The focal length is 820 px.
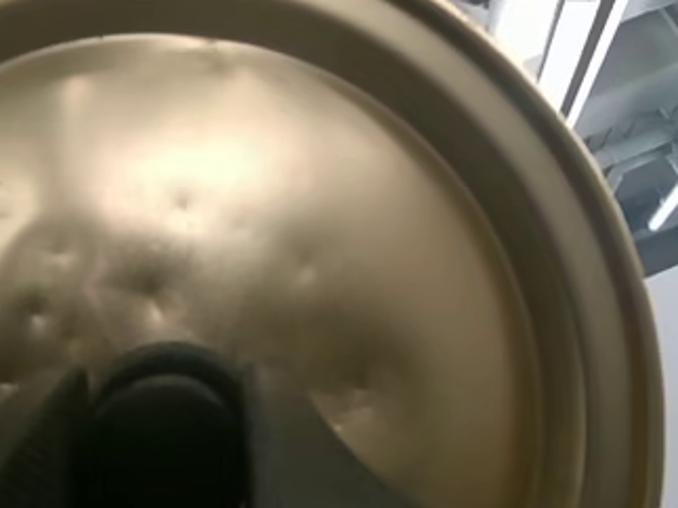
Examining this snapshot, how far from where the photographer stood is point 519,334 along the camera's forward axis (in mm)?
154

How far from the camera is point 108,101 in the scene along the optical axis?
0.145 meters

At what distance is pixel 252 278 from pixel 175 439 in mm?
36

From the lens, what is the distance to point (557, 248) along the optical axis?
0.491ft

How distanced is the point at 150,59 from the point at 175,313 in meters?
0.047

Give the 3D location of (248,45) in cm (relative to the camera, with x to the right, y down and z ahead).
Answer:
(-1.7, -3.9, 15.1)

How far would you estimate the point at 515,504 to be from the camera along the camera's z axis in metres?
0.152

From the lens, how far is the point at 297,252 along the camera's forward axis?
14.7 cm

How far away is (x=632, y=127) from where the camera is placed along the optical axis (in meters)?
4.445

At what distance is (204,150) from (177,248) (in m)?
0.019

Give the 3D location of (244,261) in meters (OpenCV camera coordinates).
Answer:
(-0.017, 0.001, 0.146)

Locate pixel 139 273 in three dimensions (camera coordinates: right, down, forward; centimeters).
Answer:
(-3.5, 0.3, 14.2)

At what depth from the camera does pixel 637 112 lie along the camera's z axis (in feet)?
14.083

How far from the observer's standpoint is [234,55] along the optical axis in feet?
0.493

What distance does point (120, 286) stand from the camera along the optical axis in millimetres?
142
